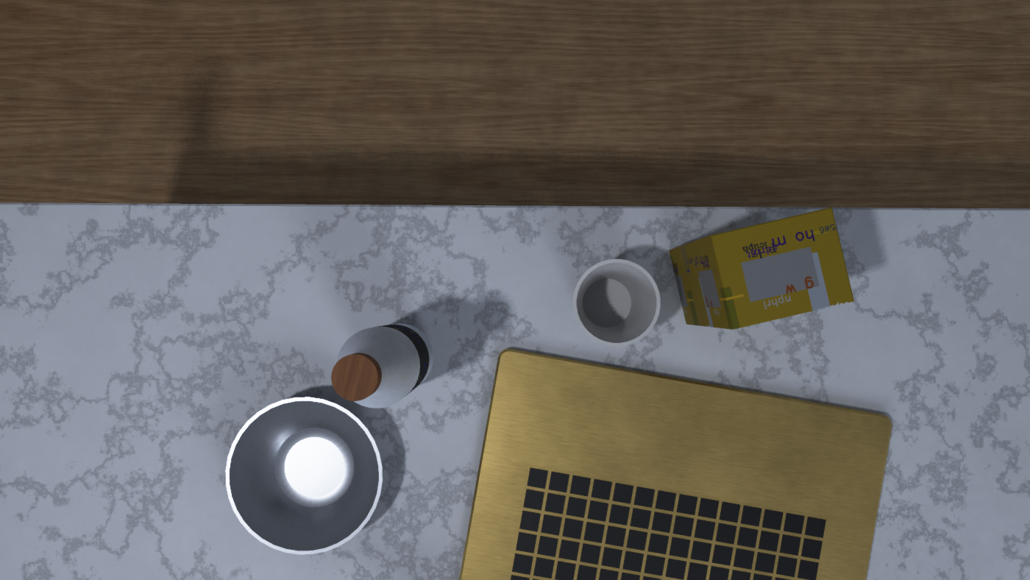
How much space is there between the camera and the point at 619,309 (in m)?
0.816

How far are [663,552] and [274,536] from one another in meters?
0.335

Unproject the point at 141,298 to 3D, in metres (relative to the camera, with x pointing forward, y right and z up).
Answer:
(0.820, -0.333, -0.008)

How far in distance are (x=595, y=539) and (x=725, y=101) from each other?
1.065 metres

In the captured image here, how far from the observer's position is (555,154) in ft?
5.431

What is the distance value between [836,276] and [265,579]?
54.8 centimetres

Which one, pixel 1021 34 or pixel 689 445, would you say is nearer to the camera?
pixel 689 445

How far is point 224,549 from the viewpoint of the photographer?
816mm

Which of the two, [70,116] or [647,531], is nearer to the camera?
[647,531]

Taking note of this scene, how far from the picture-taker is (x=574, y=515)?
0.804 meters

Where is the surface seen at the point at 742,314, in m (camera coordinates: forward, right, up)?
(0.643, 0.159, -0.017)

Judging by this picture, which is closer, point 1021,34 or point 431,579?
point 431,579

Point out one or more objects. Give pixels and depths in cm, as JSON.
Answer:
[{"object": "box", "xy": [762, 271], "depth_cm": 64.3}, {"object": "bowl", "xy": [304, 475], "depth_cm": 81.3}]

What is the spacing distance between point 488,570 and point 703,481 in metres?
0.204

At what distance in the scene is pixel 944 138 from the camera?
5.433 feet

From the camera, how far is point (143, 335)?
0.820m

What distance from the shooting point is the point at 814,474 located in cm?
80.6

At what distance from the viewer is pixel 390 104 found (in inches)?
65.23
